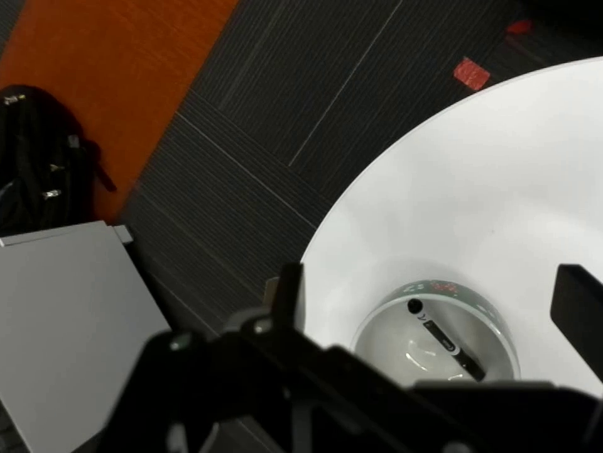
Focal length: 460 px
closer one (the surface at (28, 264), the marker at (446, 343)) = the marker at (446, 343)
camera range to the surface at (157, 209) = 136 centimetres
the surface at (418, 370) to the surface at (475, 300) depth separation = 7 centimetres
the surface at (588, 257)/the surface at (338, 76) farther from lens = the surface at (338, 76)
